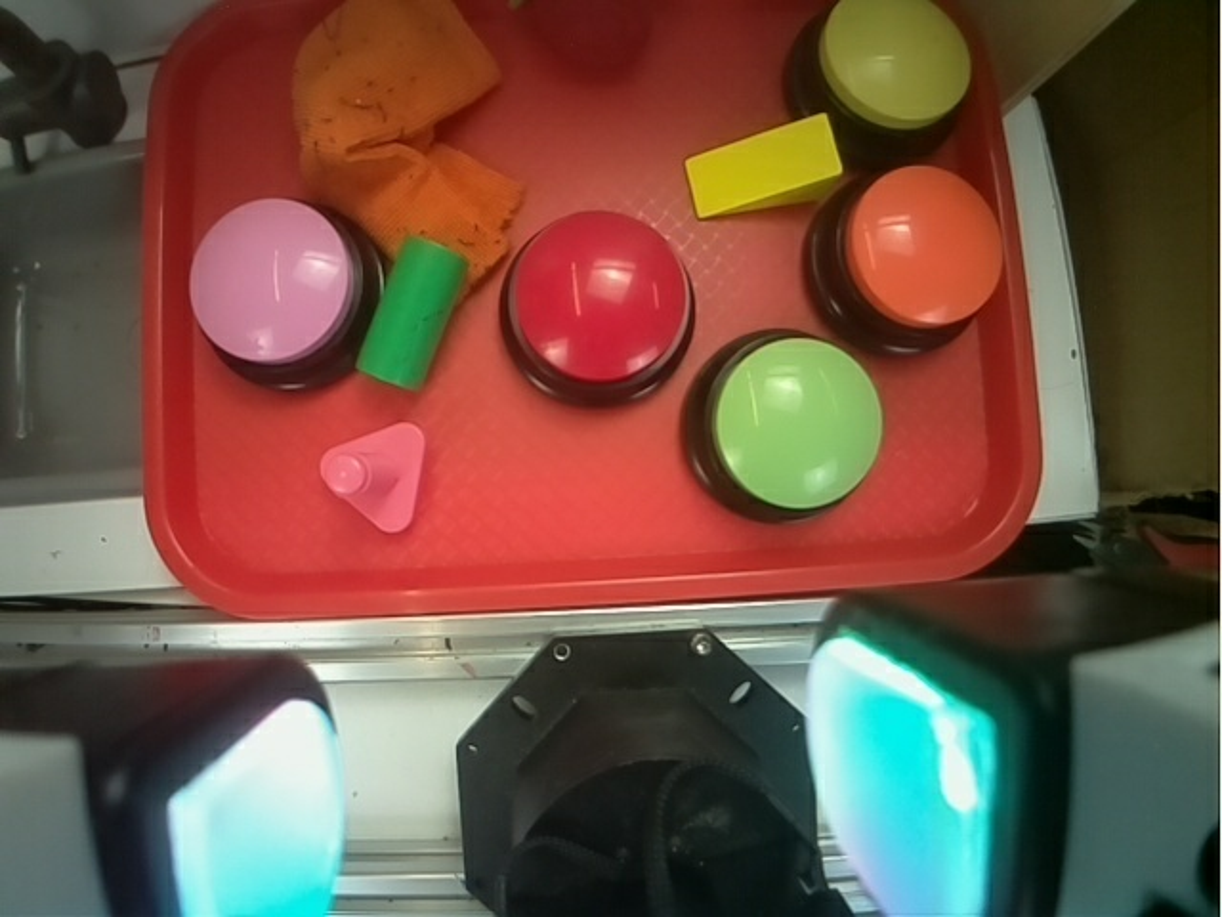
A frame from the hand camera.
Can you estimate how wide the red button located at (x=598, y=302) actually is? -> 8.2 centimetres
Compute the norm of the vector from the red tray located at (x=575, y=543) to the red button located at (x=598, y=302). -> 10.9 centimetres
Give me the width of the green cylinder, please. -> 2.9 centimetres
Give an estimate of the overall length of the green cylinder. -> 6.3 centimetres
Please give distance of the large pale pink button located at (x=279, y=287) from the green cylinder located at (x=413, y=310). -> 5.7 centimetres
